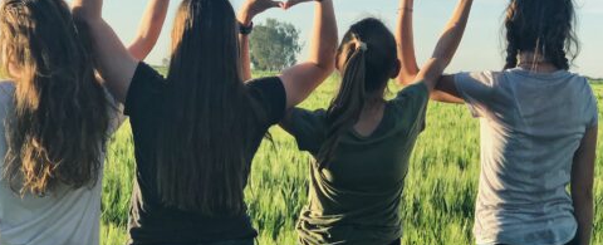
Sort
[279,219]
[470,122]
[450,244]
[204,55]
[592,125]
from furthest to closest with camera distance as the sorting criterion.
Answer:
1. [470,122]
2. [279,219]
3. [450,244]
4. [592,125]
5. [204,55]

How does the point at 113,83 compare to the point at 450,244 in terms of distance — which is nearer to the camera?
the point at 113,83

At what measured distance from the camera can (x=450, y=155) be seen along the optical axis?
767cm

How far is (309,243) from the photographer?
241cm

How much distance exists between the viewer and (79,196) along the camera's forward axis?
2.22 meters

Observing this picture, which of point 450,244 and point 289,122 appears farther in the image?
point 450,244

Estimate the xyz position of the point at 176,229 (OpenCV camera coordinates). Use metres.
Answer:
(-0.35, 0.30, 2.13)

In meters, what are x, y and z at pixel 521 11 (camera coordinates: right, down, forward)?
(0.72, -0.36, 2.44)

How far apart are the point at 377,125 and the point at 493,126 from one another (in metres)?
0.41

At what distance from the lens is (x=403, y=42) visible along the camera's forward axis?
268 cm

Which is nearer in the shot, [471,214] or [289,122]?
[289,122]

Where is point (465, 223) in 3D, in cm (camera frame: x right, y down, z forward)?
(99, 61, 458)

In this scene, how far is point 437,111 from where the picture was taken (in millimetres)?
18173

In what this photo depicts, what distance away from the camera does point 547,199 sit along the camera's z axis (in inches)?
96.0

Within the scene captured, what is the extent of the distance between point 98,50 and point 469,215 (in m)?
3.66

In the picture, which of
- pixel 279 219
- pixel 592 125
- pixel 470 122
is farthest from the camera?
pixel 470 122

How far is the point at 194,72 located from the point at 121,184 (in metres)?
3.79

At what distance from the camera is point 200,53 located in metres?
2.08

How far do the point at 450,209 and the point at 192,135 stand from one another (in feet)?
11.5

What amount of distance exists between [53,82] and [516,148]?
56.2 inches

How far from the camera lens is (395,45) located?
2.40 meters

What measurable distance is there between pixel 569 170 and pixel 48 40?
1.70 metres

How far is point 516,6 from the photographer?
246 cm
